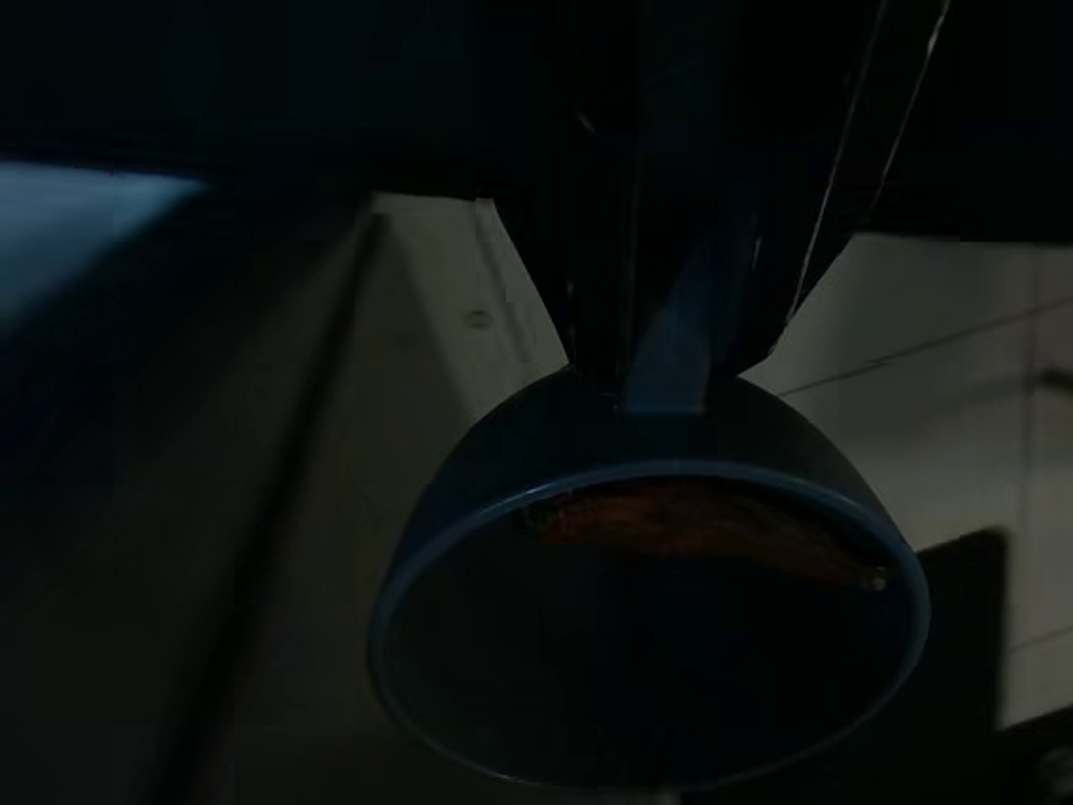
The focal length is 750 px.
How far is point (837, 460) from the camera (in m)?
0.10
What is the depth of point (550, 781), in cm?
14.1
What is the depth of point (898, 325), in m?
0.84
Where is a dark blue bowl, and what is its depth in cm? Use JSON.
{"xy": [645, 605], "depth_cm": 16.8}
